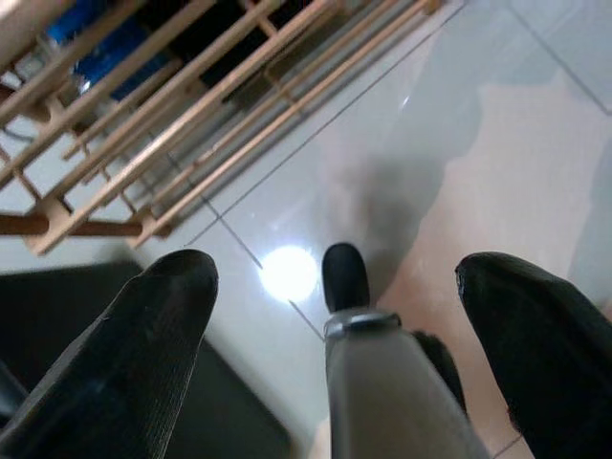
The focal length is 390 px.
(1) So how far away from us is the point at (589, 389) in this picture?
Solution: about 61mm
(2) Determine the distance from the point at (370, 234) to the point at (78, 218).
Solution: about 434mm
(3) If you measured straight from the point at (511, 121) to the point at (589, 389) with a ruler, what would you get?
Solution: about 683mm
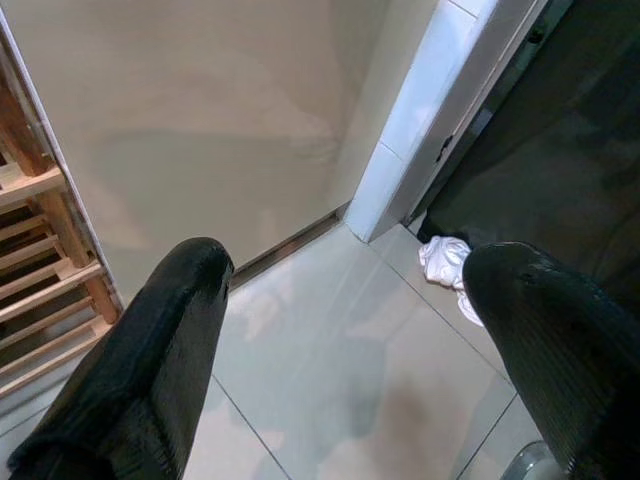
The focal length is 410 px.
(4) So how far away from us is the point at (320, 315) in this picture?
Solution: about 936mm
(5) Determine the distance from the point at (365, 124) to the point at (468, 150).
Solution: about 304mm
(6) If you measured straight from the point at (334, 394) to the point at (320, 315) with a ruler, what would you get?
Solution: about 175mm
